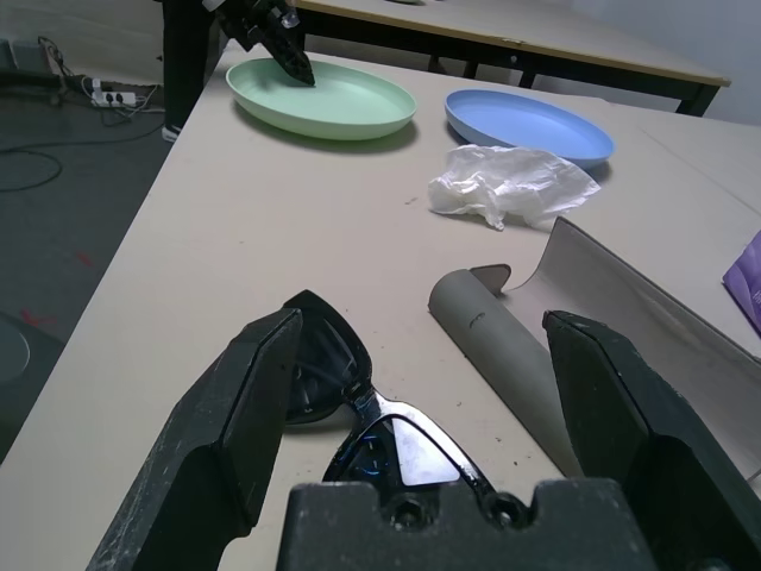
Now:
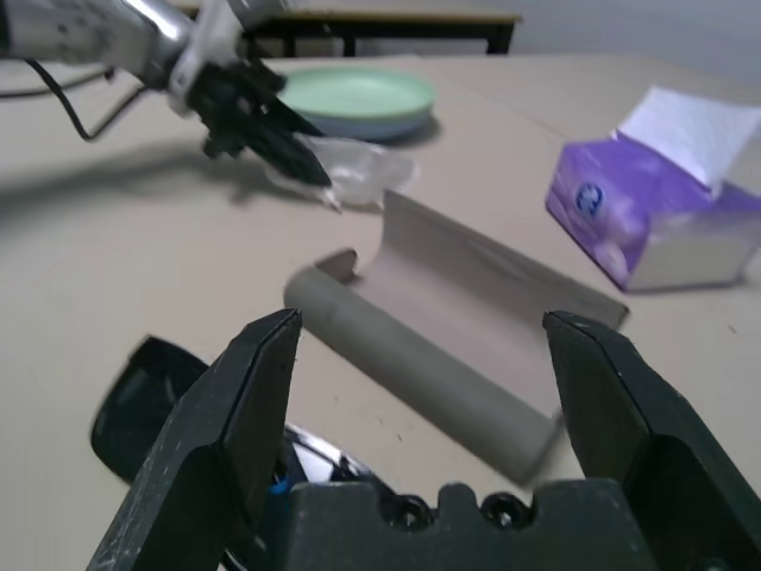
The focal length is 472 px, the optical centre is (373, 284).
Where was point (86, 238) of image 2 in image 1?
[266, 195]
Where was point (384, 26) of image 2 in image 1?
[571, 66]
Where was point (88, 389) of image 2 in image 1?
[243, 322]
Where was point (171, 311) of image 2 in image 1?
[325, 277]
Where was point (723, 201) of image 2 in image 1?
out of view
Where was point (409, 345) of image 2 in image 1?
[551, 374]
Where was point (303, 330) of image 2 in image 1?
[441, 330]
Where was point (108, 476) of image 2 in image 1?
hidden
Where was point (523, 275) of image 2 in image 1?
[694, 341]
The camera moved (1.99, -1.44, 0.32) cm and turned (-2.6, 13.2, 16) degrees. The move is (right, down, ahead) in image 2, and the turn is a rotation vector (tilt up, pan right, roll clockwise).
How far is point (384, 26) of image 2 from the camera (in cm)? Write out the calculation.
In image 1: (571, 66)
Lens distortion: small
Corrected for the turn = (571, 66) rotated by (2.6, -13.2, -16) degrees = (390, 21)
Parallax in x = 390 - 384 = 6 px, too small to triangulate
Depth ≈ 120.0 cm
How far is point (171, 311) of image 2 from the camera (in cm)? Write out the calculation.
In image 1: (325, 277)
Lens distortion: small
Corrected for the turn = (325, 277) rotated by (2.6, -13.2, -16) degrees = (209, 285)
Parallax in x = 209 - 171 = 38 px
Pixels from centre = 209 - 373 = -164 px
Depth = (focal length * move right - pixels from centre * move ahead) / parallax = (472 * 1.99 - (-164) * 0.32) / 38 = (939.28 - (-52.48)) / 38 = 991.76 / 38 = 26.1 cm
